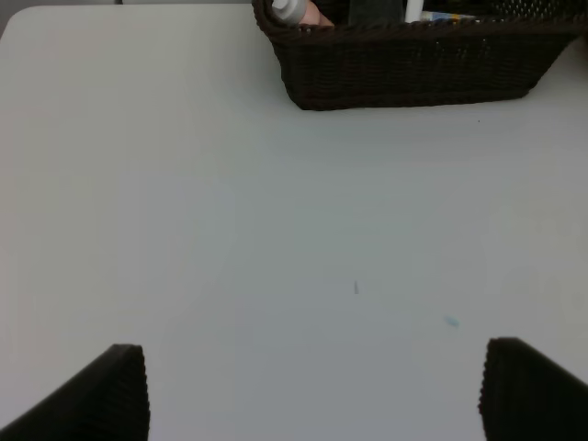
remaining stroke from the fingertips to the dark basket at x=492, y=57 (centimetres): 36.9
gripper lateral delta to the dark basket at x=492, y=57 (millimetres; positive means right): 156
